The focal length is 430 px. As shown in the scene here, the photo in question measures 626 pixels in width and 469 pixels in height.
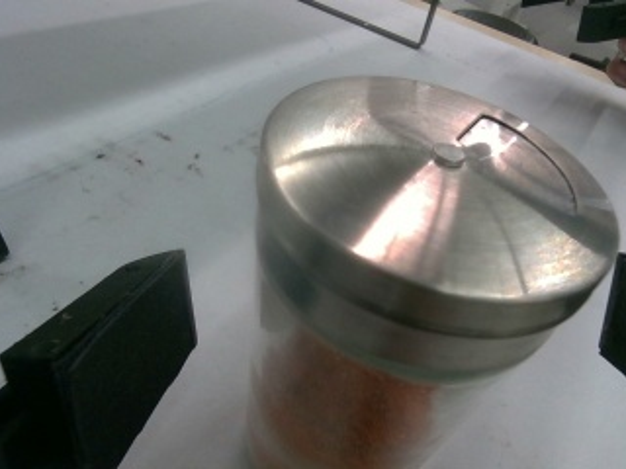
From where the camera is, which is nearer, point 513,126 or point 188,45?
point 513,126

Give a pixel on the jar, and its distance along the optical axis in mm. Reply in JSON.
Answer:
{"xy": [427, 255], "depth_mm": 42}

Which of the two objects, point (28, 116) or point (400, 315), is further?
point (28, 116)

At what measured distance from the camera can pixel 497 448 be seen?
0.427ft

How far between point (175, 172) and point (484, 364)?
0.183 metres

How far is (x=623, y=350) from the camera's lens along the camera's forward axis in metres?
0.077

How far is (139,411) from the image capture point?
74 mm

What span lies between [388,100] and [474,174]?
1.9cm

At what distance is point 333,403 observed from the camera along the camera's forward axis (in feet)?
0.202

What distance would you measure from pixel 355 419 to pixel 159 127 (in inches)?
8.03

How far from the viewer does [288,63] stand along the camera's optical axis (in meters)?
0.313

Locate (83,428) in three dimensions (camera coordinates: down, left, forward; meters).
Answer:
(0.027, 0.031, 0.061)

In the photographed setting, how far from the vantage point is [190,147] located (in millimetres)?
221

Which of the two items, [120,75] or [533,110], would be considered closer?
[120,75]

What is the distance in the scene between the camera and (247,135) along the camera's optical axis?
0.236 metres

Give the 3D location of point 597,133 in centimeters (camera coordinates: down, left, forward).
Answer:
(-8.0, -22.6, 31.6)

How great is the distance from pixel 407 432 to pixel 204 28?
341 mm

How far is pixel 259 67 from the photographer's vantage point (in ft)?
0.987
